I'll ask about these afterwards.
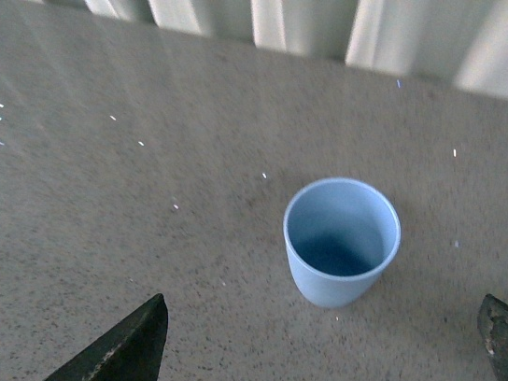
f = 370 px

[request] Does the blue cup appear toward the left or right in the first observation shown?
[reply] right
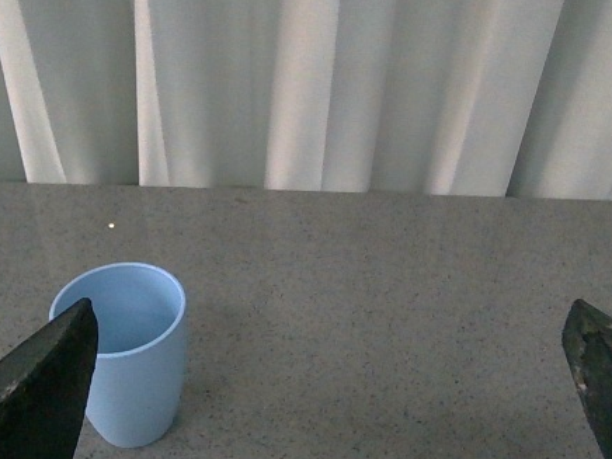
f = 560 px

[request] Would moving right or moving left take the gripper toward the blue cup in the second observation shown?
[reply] left
